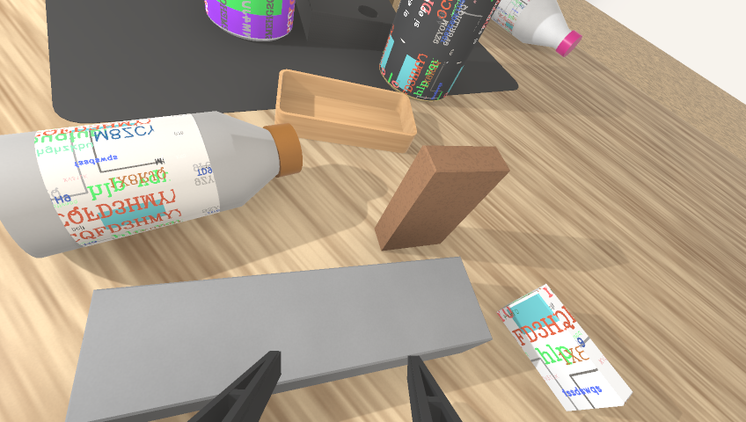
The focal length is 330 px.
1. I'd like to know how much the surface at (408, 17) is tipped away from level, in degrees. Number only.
90
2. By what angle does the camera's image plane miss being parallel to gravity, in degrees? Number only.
52
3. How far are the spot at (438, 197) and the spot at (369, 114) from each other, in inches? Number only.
5.3
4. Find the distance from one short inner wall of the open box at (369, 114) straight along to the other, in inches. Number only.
3.9
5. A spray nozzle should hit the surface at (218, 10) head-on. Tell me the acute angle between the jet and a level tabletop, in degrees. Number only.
0
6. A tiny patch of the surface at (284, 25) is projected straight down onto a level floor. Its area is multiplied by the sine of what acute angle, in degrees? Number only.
1
